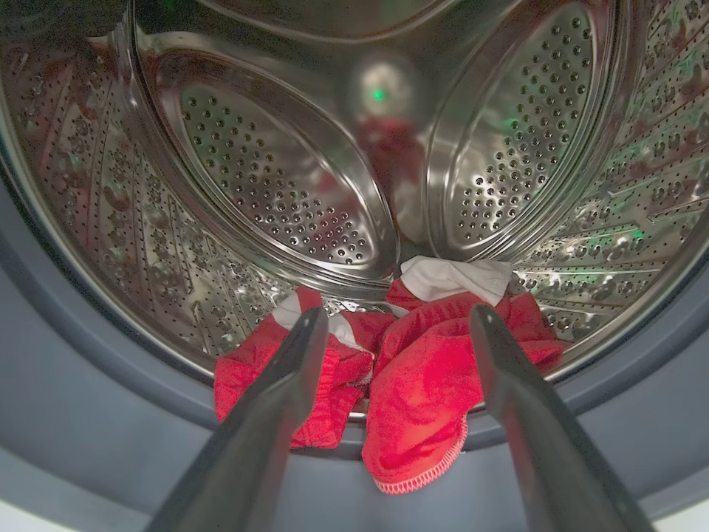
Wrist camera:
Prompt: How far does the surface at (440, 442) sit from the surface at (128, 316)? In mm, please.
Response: About 177 mm.

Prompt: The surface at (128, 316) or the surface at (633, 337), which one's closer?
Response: The surface at (633, 337).

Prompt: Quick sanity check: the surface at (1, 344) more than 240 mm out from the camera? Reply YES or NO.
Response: NO.

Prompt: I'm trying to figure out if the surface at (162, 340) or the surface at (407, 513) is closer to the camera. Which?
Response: The surface at (407, 513).

